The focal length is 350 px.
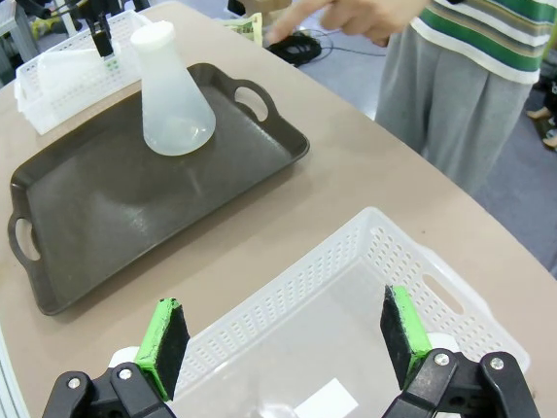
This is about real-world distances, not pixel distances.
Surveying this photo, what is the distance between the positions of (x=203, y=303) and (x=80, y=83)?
0.44 metres

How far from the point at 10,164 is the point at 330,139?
1.808 feet

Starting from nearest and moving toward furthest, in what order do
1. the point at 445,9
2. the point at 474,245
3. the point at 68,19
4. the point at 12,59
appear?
the point at 474,245
the point at 445,9
the point at 68,19
the point at 12,59

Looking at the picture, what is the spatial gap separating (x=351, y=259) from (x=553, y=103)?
2335 millimetres

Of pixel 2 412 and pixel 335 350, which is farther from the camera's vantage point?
pixel 2 412

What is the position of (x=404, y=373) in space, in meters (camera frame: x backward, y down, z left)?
(-0.099, 0.052, -0.041)

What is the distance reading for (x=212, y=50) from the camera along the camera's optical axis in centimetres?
63.7

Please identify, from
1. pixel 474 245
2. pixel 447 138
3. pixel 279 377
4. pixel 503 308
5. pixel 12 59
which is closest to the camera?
pixel 279 377

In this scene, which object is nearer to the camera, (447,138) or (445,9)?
(445,9)

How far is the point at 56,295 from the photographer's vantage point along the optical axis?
0.36 m

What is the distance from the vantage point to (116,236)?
39.9 cm

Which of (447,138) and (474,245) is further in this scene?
(447,138)

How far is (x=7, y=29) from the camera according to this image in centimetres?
141.4

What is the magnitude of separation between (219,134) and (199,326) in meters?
0.27

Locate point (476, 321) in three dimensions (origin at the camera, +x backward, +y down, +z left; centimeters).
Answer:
(-26.4, 9.7, -17.4)

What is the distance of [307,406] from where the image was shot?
0.29 m

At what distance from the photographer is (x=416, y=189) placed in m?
0.43

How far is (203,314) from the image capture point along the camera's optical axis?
13.69 inches

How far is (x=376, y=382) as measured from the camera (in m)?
0.30

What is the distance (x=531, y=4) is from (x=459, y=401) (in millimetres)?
596

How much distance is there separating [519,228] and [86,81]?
5.790ft

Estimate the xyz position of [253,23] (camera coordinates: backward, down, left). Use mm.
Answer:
(-1825, -1061, 143)

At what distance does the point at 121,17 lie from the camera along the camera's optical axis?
25.20 inches
